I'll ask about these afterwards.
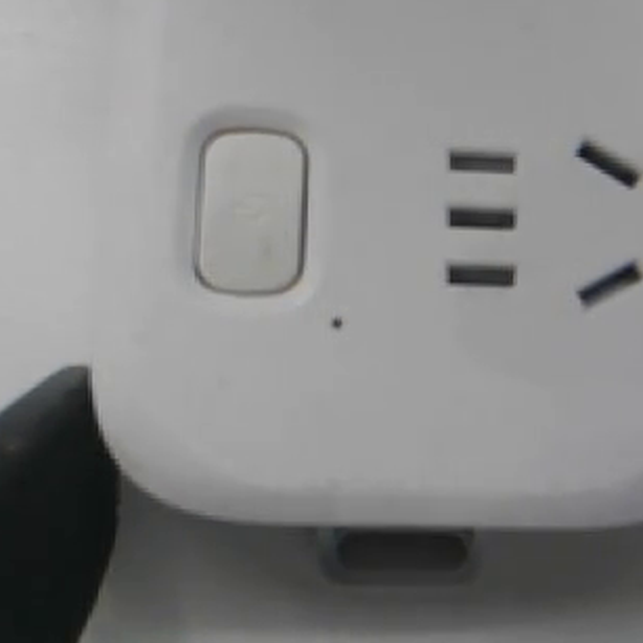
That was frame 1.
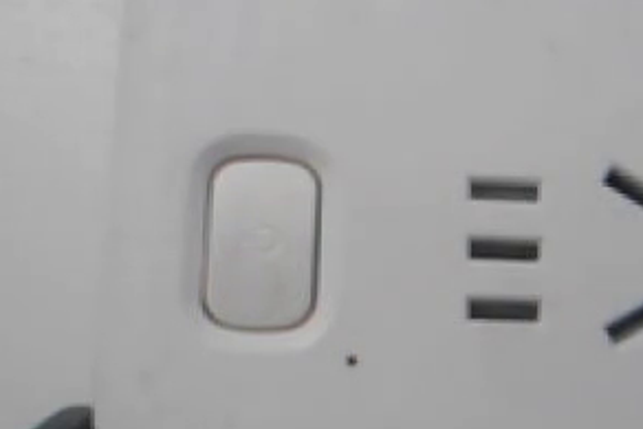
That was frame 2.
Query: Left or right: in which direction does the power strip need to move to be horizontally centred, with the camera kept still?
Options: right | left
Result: left
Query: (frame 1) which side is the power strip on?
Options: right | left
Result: right
